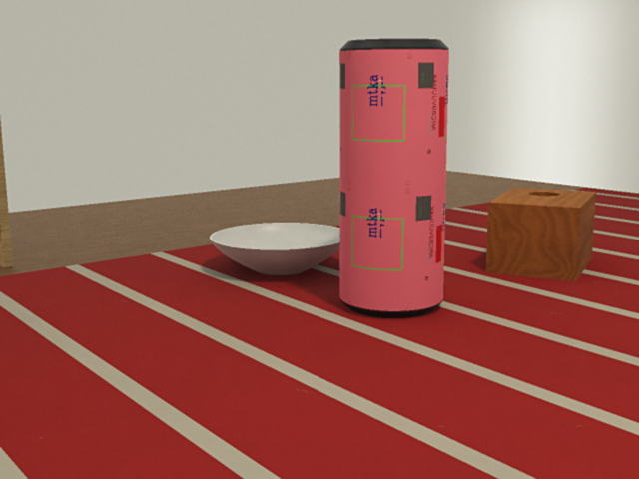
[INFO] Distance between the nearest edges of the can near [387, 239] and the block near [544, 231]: 0.068 m
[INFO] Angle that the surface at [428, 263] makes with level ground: 90 degrees
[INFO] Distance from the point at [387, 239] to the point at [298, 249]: 0.082 m
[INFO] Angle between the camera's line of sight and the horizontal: 12 degrees
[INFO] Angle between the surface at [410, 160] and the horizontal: 90 degrees
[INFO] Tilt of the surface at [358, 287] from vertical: 0 degrees
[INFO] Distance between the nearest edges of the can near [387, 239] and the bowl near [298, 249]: 0.032 m
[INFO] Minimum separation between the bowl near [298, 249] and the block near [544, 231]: 0.082 m
